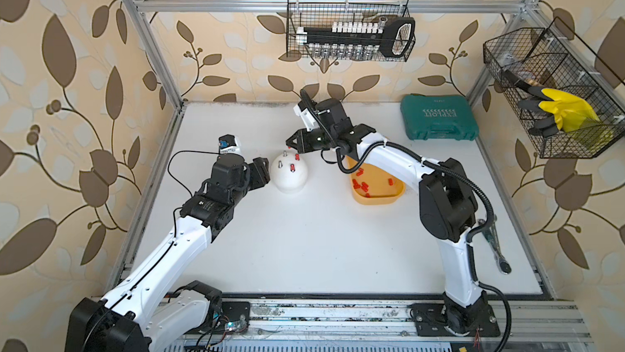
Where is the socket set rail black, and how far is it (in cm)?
(394, 37), 85.6 cm
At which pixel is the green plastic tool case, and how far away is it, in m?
(426, 117), 1.125 m
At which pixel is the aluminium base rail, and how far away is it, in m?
(274, 330), 0.737 m
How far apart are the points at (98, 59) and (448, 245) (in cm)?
94.2
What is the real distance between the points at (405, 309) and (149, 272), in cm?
62.5
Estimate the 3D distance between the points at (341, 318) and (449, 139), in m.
0.70
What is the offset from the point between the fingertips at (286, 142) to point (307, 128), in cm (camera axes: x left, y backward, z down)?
-6.2, 8.4, -3.8
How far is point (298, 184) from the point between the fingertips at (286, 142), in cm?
13.4
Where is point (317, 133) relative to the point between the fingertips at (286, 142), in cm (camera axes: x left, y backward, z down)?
-8.6, 10.3, -2.5
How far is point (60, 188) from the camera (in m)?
0.69
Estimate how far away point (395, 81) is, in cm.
119.0
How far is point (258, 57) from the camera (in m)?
1.10
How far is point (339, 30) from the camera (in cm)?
84.0
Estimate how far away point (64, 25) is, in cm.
69.4
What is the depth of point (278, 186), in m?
0.96
